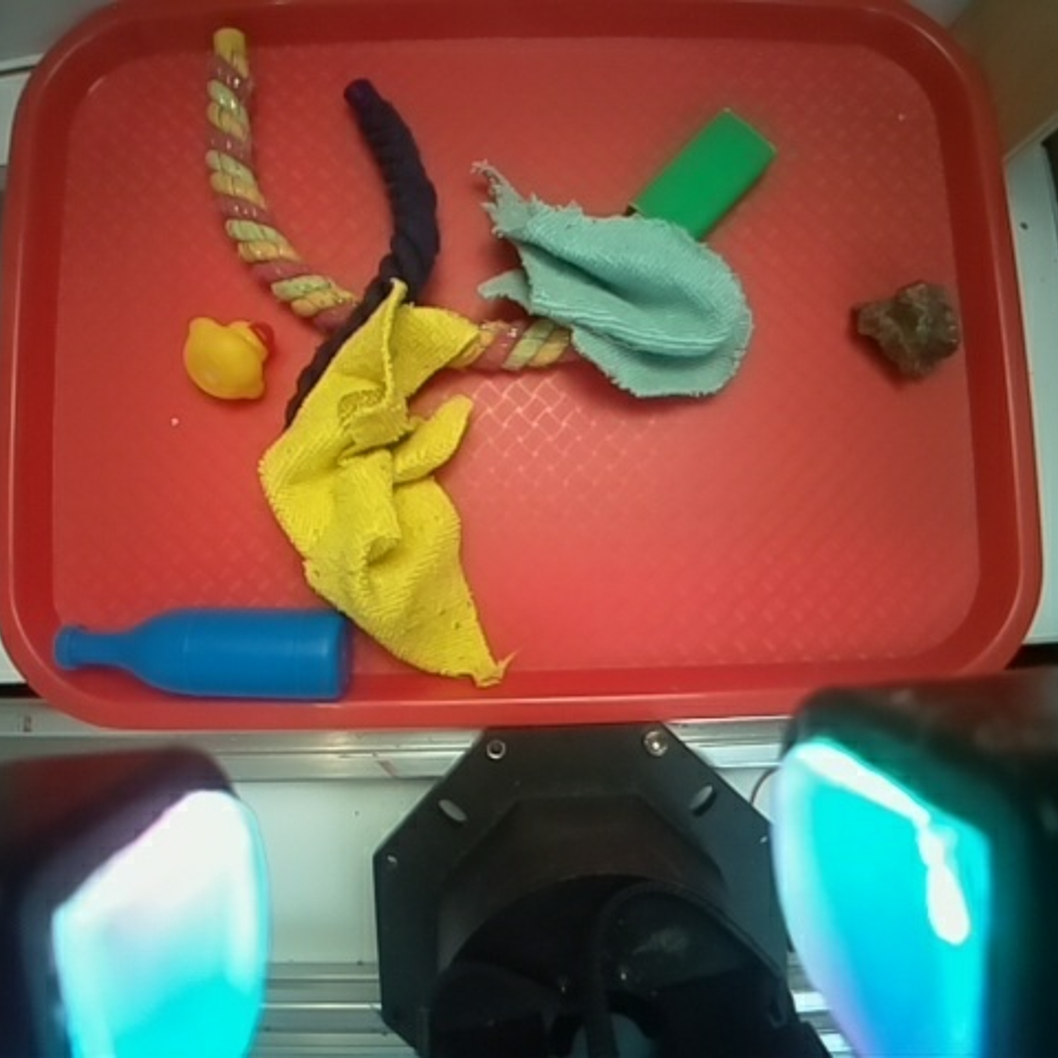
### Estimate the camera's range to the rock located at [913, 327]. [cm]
27.8 cm

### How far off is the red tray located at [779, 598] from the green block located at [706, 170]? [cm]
17.0 cm

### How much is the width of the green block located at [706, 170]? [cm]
3.0 cm

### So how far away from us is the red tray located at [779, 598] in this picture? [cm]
28.5 cm

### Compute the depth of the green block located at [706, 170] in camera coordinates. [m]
0.280 m

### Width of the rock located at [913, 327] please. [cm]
3.5 cm

